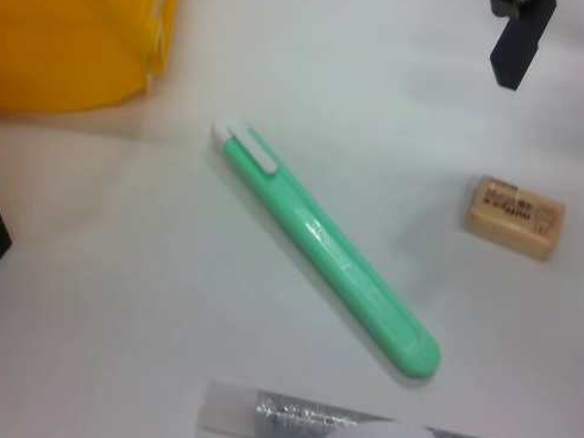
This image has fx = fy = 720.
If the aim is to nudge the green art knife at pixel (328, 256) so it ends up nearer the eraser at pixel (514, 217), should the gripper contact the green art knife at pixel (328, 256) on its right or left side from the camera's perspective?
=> Left.
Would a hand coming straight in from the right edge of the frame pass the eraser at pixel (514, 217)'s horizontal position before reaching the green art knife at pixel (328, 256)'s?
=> Yes.
